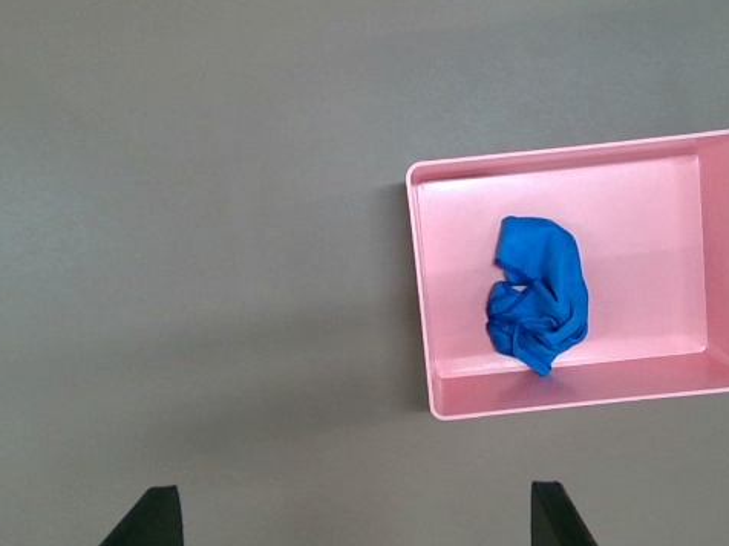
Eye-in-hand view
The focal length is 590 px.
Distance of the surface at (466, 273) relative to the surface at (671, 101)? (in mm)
Estimated: 277 millimetres.
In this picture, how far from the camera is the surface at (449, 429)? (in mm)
The depth is 656 millimetres.
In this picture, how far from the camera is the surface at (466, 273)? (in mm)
The camera is 636 millimetres from the surface at (466, 273).
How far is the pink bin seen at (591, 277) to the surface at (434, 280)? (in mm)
170 millimetres or so.
